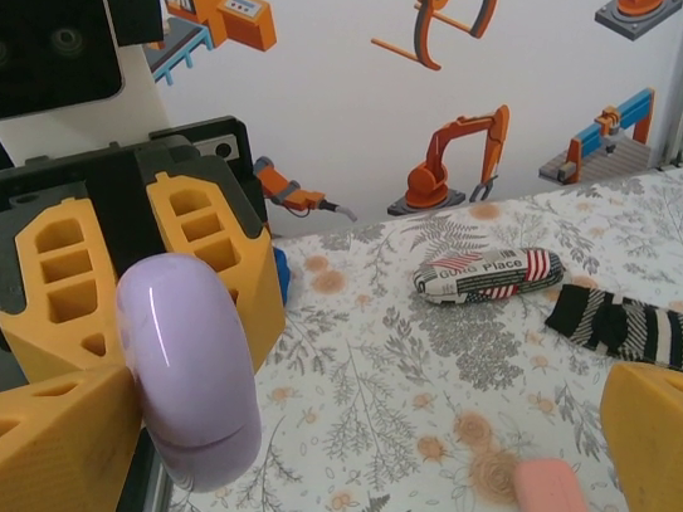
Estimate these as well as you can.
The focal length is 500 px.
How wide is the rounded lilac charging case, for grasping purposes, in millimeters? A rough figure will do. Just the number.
21
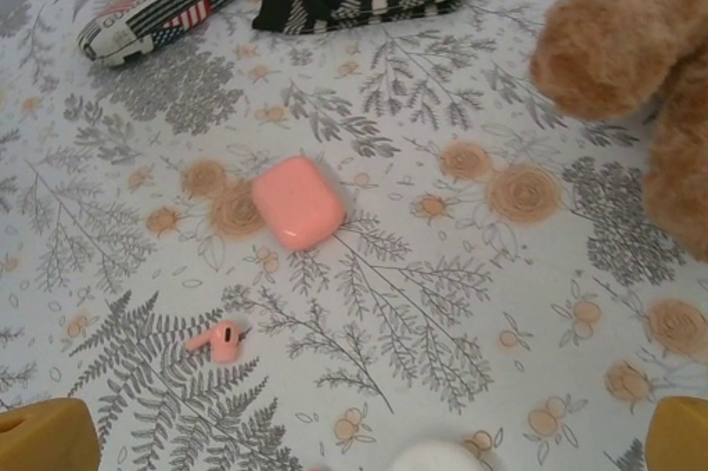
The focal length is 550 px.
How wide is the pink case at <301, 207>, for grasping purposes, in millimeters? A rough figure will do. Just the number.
42
